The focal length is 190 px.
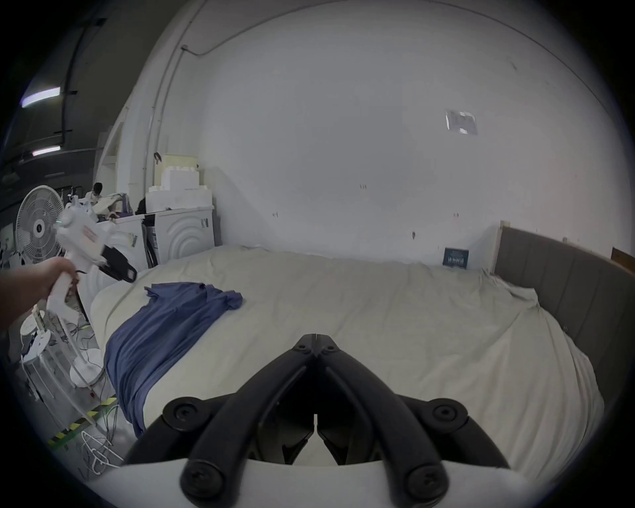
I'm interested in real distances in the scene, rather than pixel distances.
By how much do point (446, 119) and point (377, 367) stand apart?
4.510 feet

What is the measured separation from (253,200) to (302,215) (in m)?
0.449

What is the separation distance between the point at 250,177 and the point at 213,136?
2.365ft

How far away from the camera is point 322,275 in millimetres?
862

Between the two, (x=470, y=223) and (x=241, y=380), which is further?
(x=470, y=223)

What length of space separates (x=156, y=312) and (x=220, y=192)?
1.348 meters

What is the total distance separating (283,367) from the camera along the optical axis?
72mm

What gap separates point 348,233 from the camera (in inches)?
47.70

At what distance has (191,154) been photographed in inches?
61.47

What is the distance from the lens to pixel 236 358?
363mm

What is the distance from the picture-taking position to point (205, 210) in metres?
1.367

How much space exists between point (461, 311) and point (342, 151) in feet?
3.601

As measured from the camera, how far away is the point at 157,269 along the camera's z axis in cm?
82.1

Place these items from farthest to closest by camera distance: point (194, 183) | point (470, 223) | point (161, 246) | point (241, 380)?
1. point (194, 183)
2. point (161, 246)
3. point (470, 223)
4. point (241, 380)

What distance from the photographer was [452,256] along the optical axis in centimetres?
100.0

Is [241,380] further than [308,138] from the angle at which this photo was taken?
No

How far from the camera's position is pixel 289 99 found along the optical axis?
1105 mm

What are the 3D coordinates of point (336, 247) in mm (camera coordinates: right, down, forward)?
(127, -43, 1262)

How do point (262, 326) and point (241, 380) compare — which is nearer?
point (241, 380)

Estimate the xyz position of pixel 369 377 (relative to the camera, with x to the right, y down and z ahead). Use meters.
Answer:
(0.021, 0.050, 0.064)

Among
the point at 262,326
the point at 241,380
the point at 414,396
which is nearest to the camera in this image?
the point at 414,396

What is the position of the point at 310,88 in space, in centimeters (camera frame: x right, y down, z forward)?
(-5.4, -122.3, 103.4)

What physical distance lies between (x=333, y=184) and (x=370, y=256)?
533 millimetres
